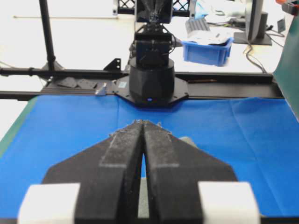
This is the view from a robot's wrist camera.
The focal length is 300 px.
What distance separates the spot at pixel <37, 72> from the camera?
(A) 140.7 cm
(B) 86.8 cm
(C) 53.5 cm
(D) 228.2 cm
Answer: B
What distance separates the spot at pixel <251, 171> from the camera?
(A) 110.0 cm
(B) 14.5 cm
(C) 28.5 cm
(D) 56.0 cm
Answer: D
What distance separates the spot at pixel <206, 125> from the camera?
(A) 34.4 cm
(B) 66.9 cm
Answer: B
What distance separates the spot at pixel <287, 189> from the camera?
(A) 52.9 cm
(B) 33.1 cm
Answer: A
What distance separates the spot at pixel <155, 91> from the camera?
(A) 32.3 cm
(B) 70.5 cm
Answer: B
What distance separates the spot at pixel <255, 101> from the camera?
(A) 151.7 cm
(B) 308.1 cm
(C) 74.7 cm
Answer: C
